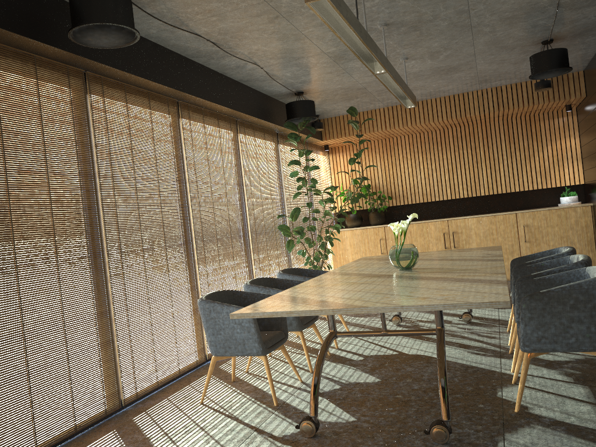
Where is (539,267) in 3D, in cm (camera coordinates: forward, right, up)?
(492, 230, -42)

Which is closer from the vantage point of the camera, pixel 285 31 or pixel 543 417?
pixel 543 417

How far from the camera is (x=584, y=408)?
3.59 m

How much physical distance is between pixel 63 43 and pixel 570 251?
5.00 metres

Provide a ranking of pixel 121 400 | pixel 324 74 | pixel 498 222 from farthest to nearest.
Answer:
pixel 498 222 → pixel 324 74 → pixel 121 400

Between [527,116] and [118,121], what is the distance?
796 cm

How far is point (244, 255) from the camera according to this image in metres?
7.15

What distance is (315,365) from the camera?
3.77 meters

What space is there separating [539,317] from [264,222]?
4.87 metres

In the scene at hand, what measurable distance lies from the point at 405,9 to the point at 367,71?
6.74 feet

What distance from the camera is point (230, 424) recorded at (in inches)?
159

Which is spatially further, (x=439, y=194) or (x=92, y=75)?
(x=439, y=194)

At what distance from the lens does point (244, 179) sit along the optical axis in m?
7.38

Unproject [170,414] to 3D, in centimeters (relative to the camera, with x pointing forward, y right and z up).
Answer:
(440, -109, -163)

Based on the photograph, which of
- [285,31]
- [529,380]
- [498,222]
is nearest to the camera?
[529,380]

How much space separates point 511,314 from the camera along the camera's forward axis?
5810 millimetres

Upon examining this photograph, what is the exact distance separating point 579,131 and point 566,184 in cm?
101

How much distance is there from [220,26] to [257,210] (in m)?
3.16

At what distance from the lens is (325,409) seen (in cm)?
412

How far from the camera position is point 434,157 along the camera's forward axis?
34.8ft

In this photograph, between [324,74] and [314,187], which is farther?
[314,187]

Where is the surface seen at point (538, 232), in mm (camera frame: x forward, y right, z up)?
(9391, 4368, -164)

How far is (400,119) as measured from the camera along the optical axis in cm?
966
